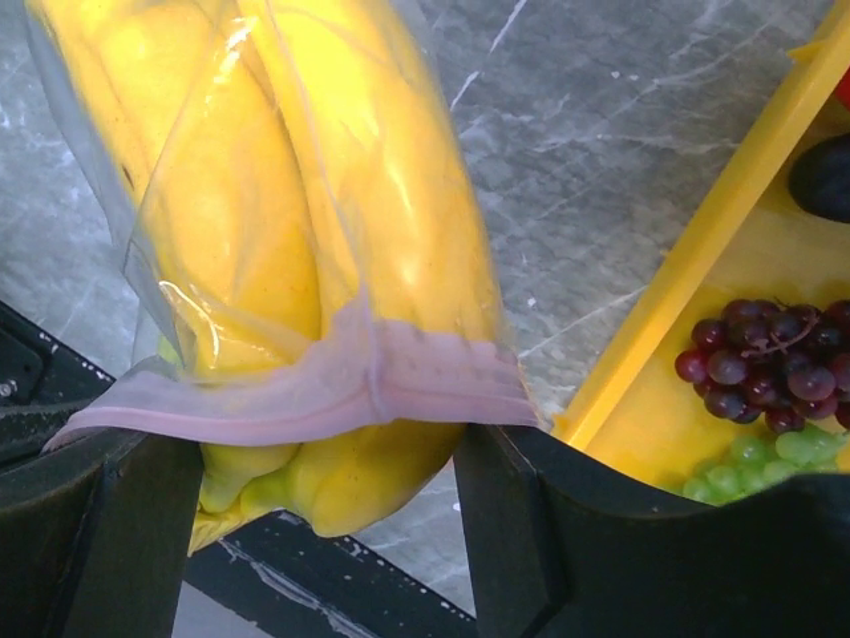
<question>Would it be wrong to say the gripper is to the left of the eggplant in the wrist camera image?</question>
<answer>no</answer>
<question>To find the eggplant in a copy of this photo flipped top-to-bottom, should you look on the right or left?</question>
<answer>right</answer>
